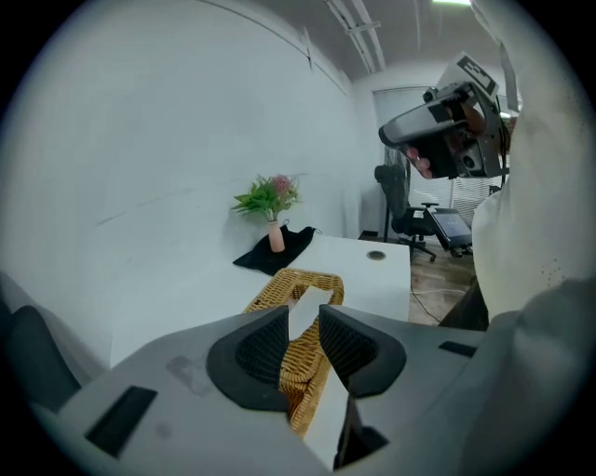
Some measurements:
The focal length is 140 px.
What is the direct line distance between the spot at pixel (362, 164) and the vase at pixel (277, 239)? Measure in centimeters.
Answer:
215.9
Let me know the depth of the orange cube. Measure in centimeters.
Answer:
orange cube not visible
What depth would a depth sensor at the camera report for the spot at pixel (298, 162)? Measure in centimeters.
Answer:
79.1
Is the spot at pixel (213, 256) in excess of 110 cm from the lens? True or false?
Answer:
false
